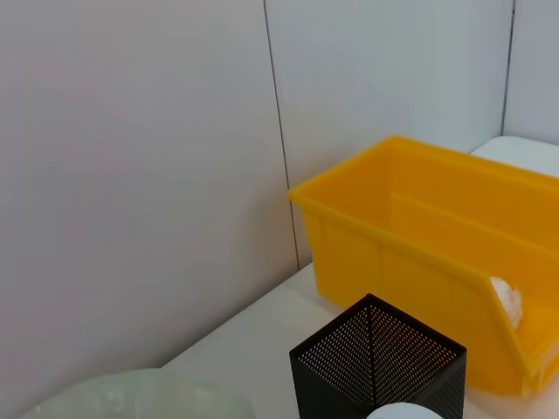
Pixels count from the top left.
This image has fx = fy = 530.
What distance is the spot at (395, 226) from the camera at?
55.2 cm.

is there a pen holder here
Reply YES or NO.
YES.

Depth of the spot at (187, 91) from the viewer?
40.6 cm.

